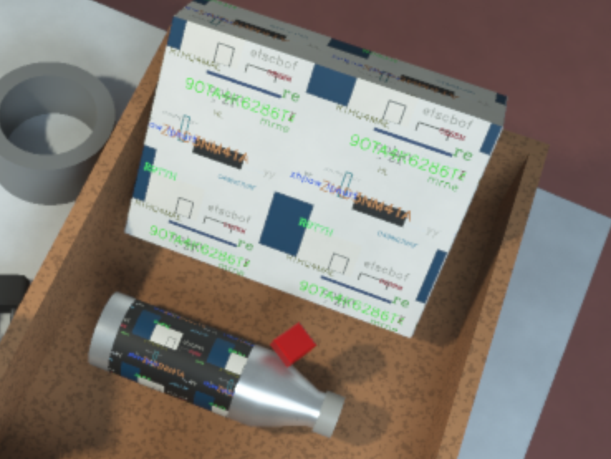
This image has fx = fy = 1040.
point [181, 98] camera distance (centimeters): 71
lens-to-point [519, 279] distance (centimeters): 83
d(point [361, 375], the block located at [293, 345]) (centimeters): 9
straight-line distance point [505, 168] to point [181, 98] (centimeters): 26
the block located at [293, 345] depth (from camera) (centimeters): 70
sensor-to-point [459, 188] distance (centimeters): 70
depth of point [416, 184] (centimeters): 71
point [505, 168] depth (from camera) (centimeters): 83
